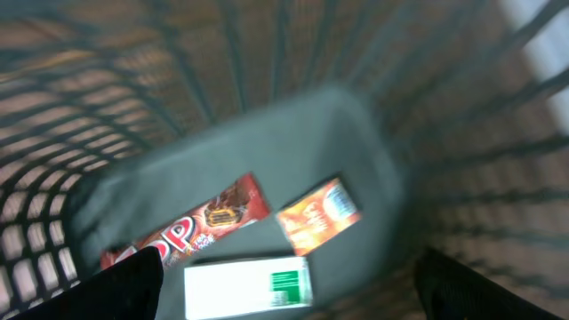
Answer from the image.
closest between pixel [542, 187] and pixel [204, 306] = pixel [542, 187]
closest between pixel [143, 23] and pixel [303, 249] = pixel [143, 23]
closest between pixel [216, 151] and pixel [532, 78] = pixel [532, 78]
